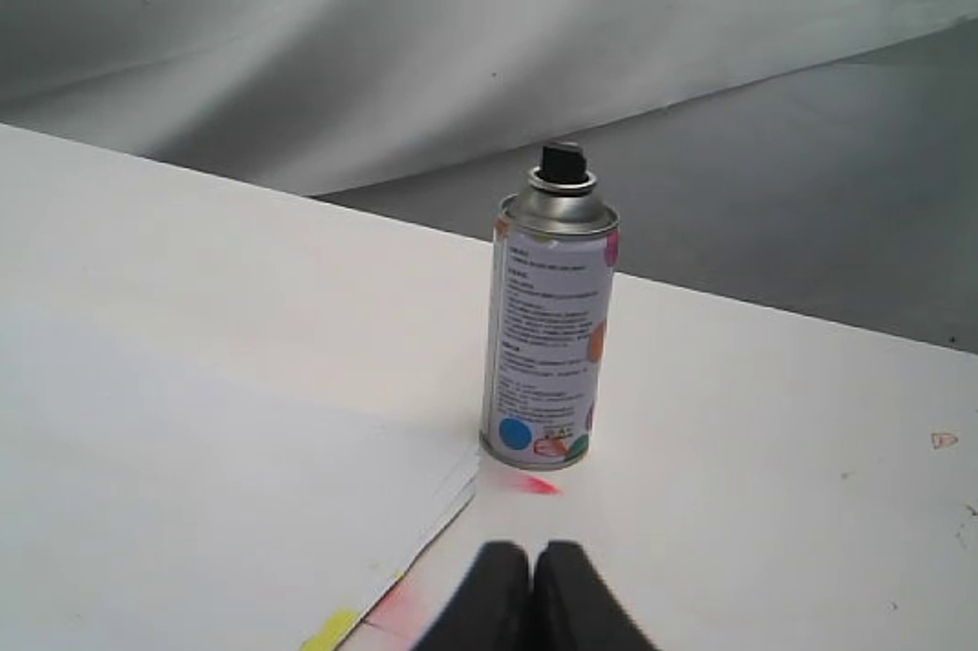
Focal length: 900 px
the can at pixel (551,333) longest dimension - 164 mm
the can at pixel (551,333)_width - 57 mm
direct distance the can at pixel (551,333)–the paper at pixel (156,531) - 199 mm
